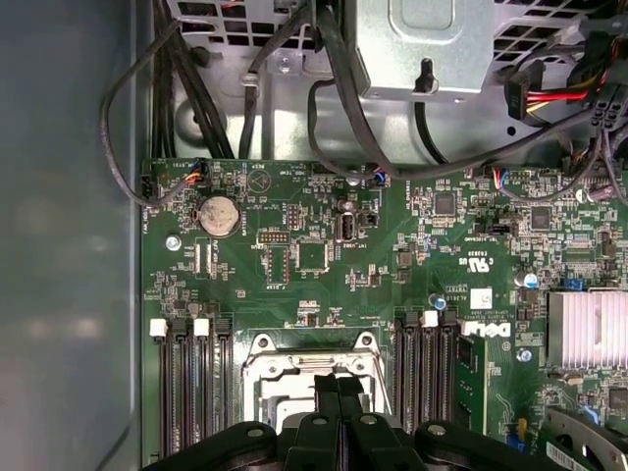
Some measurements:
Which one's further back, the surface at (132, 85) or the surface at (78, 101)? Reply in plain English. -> As for the surface at (132, 85) and the surface at (78, 101), the farther away is the surface at (132, 85).
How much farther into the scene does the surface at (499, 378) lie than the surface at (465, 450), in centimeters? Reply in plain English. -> The offset in depth of the surface at (499, 378) relative to the surface at (465, 450) is 13 cm.
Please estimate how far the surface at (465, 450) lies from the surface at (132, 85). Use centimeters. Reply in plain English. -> A straight line from the surface at (465, 450) to the surface at (132, 85) would be 20 cm long.
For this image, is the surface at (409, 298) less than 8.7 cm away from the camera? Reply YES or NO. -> NO
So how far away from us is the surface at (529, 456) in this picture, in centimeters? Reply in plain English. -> The camera's distance to the surface at (529, 456) comes out to 9 cm.
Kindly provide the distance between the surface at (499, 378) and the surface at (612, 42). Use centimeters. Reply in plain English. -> The surface at (499, 378) and the surface at (612, 42) are 17 cm apart.
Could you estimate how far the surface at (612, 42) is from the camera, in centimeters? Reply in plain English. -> Measured from the camera, the surface at (612, 42) is 14 cm away.
